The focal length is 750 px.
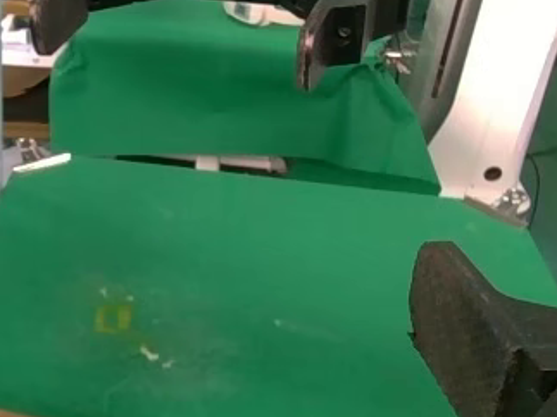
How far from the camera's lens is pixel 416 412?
649mm

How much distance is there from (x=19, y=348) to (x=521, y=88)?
1592mm

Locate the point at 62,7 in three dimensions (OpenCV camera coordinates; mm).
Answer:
(-87, -82, 295)

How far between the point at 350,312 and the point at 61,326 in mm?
275

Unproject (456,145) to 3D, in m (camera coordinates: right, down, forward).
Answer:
(0.434, -0.159, 2.041)

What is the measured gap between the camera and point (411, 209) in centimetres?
93.7

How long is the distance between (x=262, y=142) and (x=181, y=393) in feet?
2.872

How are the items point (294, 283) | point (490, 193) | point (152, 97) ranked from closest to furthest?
point (294, 283)
point (152, 97)
point (490, 193)

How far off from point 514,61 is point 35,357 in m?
1.575

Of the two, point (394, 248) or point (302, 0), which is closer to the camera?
point (302, 0)

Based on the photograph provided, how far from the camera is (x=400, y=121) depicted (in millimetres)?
1420

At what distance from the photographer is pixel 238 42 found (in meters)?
1.369

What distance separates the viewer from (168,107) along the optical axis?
1.401 m

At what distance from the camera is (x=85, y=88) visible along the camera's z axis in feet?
4.485

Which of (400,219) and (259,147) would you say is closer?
(400,219)

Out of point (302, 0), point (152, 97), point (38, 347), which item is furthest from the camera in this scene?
point (152, 97)

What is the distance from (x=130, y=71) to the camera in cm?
136.2

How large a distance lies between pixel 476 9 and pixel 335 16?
5.526ft

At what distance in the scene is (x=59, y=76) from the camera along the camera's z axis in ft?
4.432

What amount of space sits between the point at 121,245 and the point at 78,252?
0.155 ft

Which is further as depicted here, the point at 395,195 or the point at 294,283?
the point at 395,195

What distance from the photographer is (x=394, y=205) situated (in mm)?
936

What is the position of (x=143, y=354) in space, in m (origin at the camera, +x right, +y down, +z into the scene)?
(-0.117, 0.127, 0.642)
